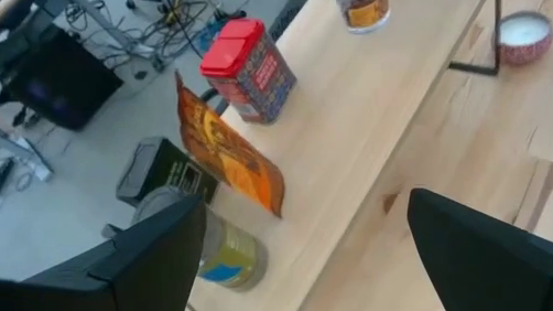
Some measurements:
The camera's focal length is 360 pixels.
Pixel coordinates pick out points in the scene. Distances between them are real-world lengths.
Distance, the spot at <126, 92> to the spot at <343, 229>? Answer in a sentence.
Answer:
The straight-line distance between the spot at <126, 92> and the spot at <343, 229> is 2.346 m.
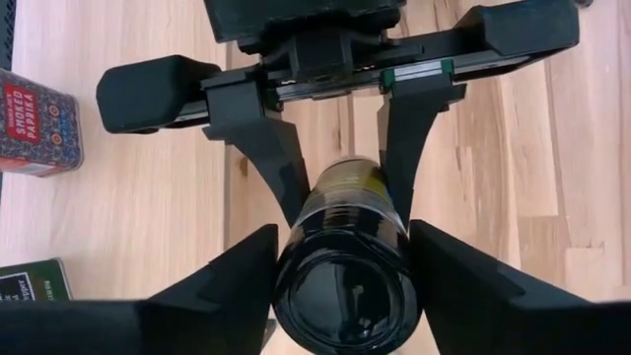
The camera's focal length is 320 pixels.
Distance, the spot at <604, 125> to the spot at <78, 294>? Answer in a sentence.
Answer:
The straight-line distance between the spot at <604, 125> and the spot at <78, 294> is 0.542 m.
